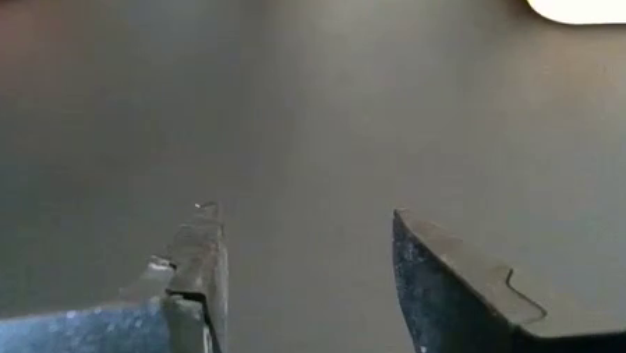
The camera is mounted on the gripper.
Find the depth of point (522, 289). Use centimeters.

7.0 centimeters.

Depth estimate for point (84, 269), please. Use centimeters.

22.7 centimeters.

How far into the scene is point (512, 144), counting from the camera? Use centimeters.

29.7 centimeters.

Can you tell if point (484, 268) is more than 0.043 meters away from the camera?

Yes.

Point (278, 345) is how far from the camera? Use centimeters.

21.6 centimeters.

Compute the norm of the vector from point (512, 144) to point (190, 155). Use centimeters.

20.4 centimeters.

